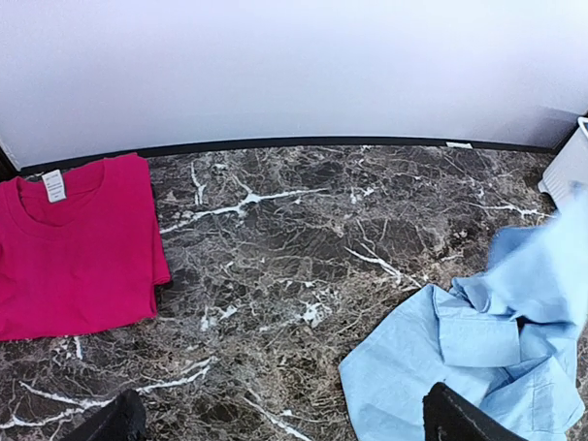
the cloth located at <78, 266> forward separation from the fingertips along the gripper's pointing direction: 212 mm
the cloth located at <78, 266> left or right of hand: Left
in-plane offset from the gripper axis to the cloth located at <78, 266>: Left: 221 mm, then down: 74 mm
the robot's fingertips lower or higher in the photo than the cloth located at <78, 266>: Lower
